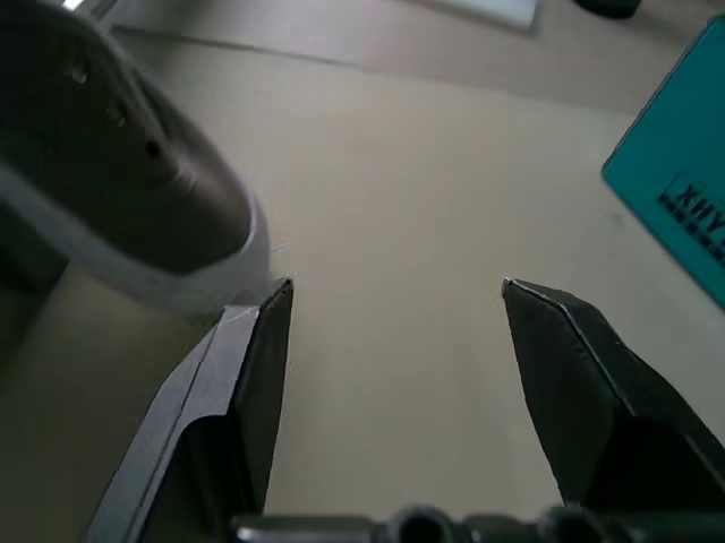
Question: Tell me the distance between the camera and point (244, 338).
Answer: That's 7.1 cm.

Question: Need to know the nearer one: point (628, 354) or point (525, 300).
Answer: Going with point (628, 354).

Question: So how far away from us is point (417, 519) in this picture?
Answer: Around 5.8 cm.

